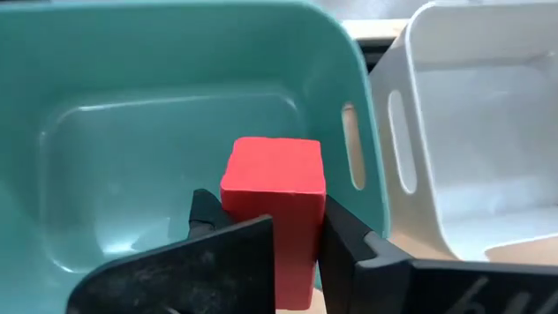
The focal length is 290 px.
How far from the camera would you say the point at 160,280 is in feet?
0.140

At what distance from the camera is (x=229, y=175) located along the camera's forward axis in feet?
0.273

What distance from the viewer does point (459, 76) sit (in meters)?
0.232

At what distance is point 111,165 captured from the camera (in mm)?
189

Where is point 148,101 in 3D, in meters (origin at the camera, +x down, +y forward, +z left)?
(-0.038, 0.195, 0.089)

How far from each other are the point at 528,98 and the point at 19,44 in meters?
0.350

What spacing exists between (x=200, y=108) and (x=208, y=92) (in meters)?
0.012

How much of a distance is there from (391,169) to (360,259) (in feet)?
0.403

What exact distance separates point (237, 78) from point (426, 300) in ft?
0.575

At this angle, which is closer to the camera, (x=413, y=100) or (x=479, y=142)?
(x=413, y=100)

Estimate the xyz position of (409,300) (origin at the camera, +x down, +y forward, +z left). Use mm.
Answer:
(20, 39, -18)

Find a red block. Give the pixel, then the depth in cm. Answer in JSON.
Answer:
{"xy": [273, 178], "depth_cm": 8.3}

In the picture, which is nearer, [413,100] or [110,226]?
[413,100]

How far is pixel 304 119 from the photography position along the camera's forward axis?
20.9 centimetres

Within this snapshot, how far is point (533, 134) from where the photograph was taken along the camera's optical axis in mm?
235

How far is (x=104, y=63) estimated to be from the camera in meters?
0.159

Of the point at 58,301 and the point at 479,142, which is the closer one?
the point at 58,301

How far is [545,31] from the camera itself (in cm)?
19.5
